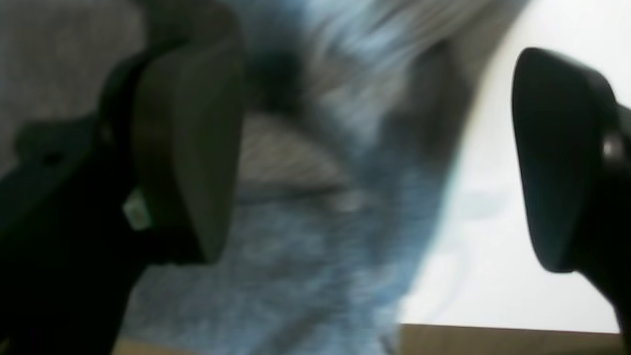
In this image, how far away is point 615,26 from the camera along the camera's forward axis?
0.508 feet

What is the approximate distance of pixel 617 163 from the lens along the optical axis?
71 mm

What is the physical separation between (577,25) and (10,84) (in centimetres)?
15.7

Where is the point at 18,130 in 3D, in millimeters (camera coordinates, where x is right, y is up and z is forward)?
(-68, 12, 127)

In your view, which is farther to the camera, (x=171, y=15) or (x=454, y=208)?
(x=454, y=208)

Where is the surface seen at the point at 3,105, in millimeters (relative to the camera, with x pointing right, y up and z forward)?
(-70, 17, 125)

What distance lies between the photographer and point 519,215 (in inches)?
7.79

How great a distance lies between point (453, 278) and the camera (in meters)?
0.21

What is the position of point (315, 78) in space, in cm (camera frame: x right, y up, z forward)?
(0.0, 2.4, 12.3)

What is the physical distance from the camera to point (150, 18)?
117 mm

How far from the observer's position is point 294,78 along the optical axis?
123mm

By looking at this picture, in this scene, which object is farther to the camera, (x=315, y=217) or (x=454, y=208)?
(x=454, y=208)

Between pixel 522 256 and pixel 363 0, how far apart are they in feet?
0.47

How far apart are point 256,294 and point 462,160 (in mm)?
73

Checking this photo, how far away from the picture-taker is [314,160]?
5.36 inches

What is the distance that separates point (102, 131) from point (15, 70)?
0.06m

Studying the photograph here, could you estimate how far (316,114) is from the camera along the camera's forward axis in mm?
129

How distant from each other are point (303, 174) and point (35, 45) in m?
0.07

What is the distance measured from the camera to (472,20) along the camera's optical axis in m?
0.12
